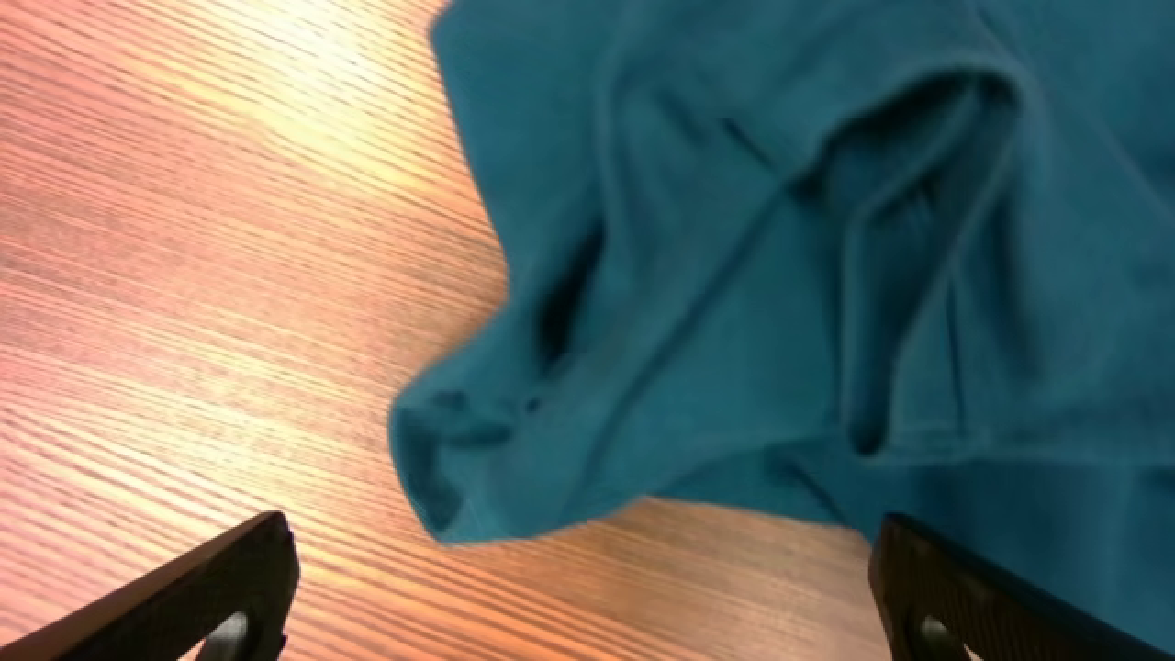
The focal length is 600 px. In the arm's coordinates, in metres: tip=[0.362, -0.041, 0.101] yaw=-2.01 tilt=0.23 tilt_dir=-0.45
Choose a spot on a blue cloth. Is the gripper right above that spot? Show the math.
Blue cloth: at (830, 195)
Where the gripper would land: (584, 361)
Offset right in the image ~ 0.079 m
Offset up in the image ~ 0.056 m
Image right, in the arm's axes = (cos(yaw), sin(yaw)) = (cos(-2.01), sin(-2.01)) = (-0.425, -0.905)
Image up, in the arm's axes = (-sin(yaw), cos(yaw)) = (0.905, -0.425)
Move = offset right * image right + offset up * image up = 0.079 * (-0.425, -0.905) + 0.056 * (0.905, -0.425) = (0.017, -0.095) m
Goal = tip + move = (0.362, -0.041) + (0.017, -0.095) = (0.379, -0.136) m
Distance to move = sqrt(0.017**2 + (-0.095)**2) = 0.097 m
Lined up (within 0.02 m)? 0.097 >= 0.02, so no
